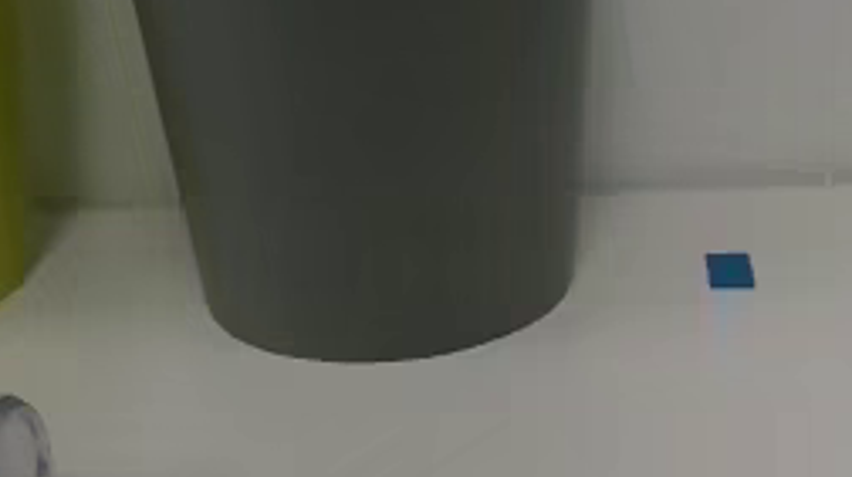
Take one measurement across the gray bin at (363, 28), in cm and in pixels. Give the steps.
Real size ≈ 16.4 cm
Edge pixels: (148, 59), (584, 31)
Apparent size = √((584 - 148)² + (59 - 31)²) = 437 px
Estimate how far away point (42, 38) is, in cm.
65.6
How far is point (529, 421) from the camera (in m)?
0.457
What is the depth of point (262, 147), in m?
0.477
